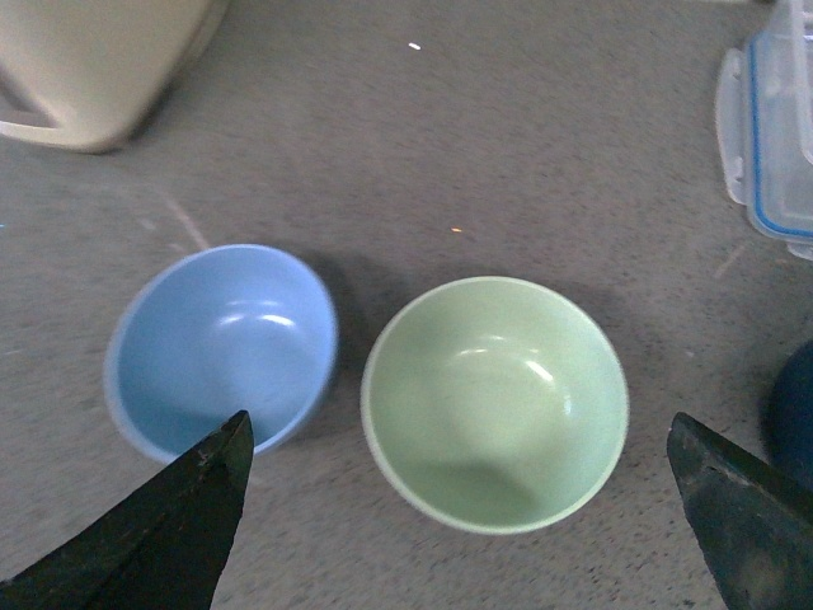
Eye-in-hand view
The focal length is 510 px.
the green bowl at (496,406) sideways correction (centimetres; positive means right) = 4.7
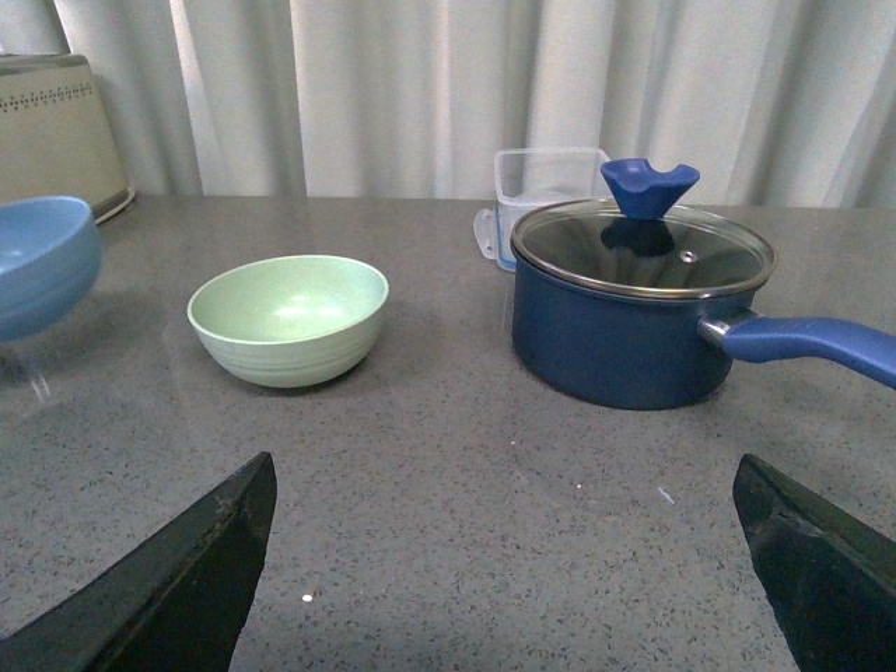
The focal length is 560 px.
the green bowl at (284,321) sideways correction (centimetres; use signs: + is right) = -13.7
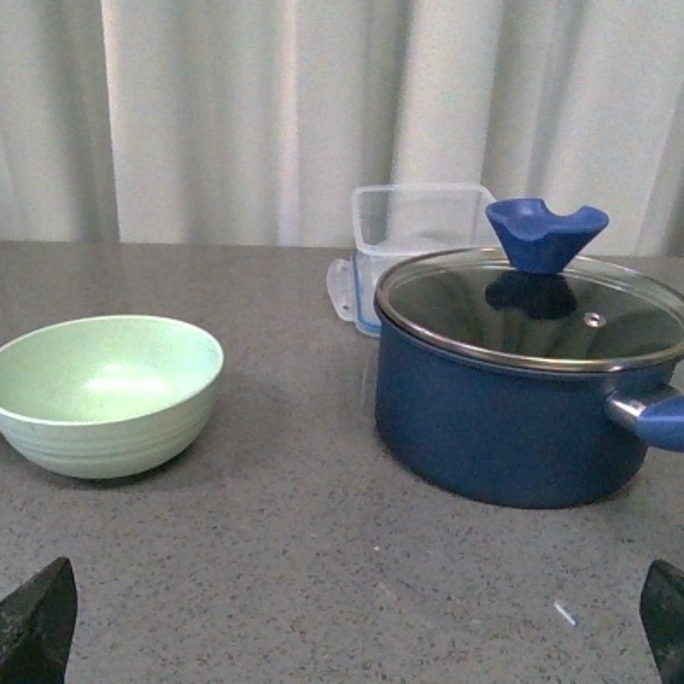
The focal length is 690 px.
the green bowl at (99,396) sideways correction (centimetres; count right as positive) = -13.0
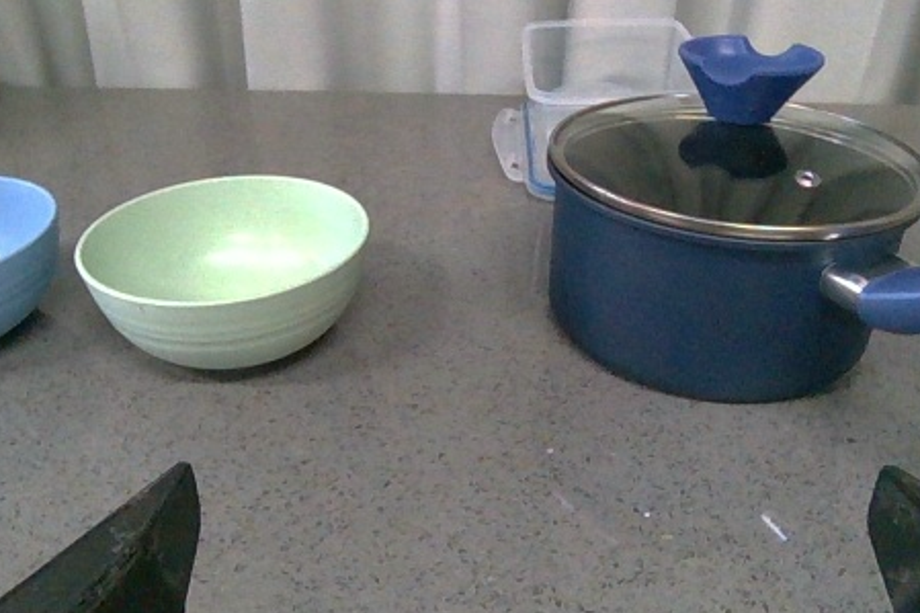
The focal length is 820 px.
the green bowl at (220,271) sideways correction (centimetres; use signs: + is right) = -13.3
